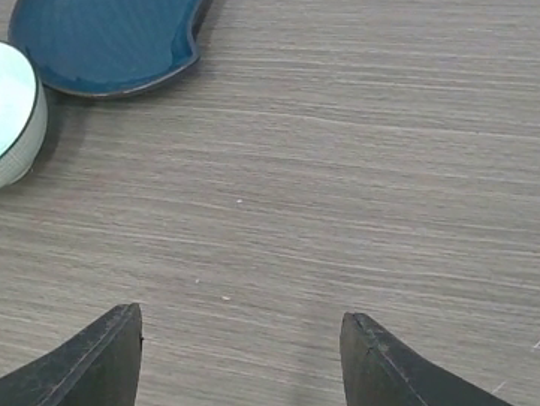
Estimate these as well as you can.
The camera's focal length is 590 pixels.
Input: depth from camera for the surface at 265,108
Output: 40.2 cm
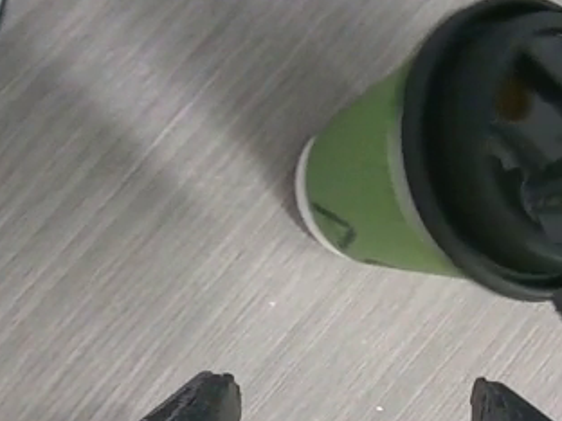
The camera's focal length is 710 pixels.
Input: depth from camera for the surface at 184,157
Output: 28.9 cm
